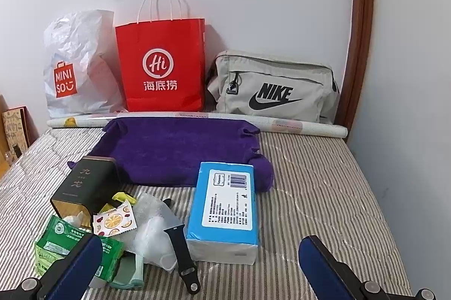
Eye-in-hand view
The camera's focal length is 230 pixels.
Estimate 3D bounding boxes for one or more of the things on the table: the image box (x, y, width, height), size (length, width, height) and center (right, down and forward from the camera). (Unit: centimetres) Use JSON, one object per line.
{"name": "blue white box", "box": [186, 162, 72, 103], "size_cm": [14.9, 8.7, 6.2], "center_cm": [-0.2, 9.4, 33.3]}

